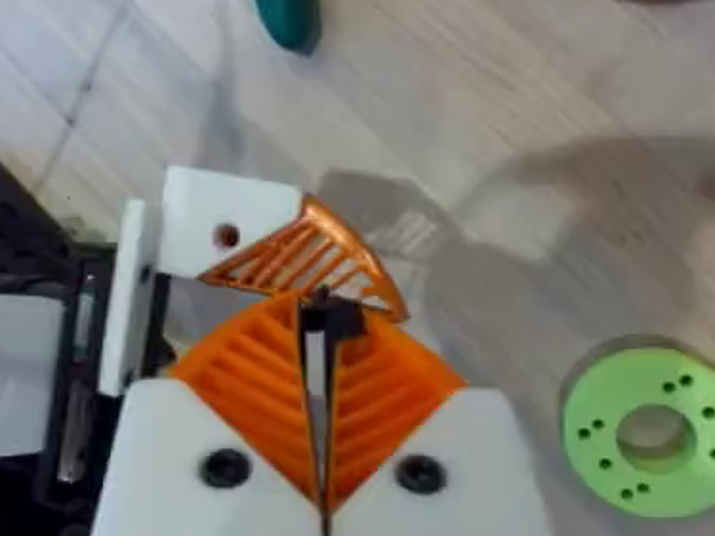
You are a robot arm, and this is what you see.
Ranking the spot at (204,300) and the spot at (704,405) by distance from the camera, which comes out farther?
1. the spot at (204,300)
2. the spot at (704,405)
Answer: 1.
Where along the depth axis is the spot at (216,60), counting from the camera?
1. 42.1 cm
2. 26.8 cm
3. 66.3 cm
Answer: 1.
Between the spot at (180,193) and the spot at (420,424), which is further from where the shot was taken?
1. the spot at (180,193)
2. the spot at (420,424)
Answer: 1.
Depth reading at the spot at (157,512)?
1. 8.3 cm
2. 12.0 cm
Answer: 2.
i need the depth for the spot at (245,340)
1. 42.0 cm
2. 16.7 cm
3. 26.5 cm
4. 66.6 cm
Answer: 2.
